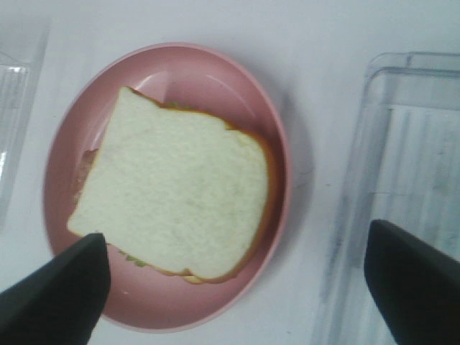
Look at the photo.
Question: Tell me how much farther the gripper must advance to line up with the sandwich at pixel (176, 187). No need to be exact.
Answer: 4 in

Question: What's the straight-line gap from fingertip to the tray at pixel (402, 180)? No need to be exact.
Answer: 6 in

Question: Is the sandwich at pixel (176, 187) right of the gripper or left of it?
Answer: left

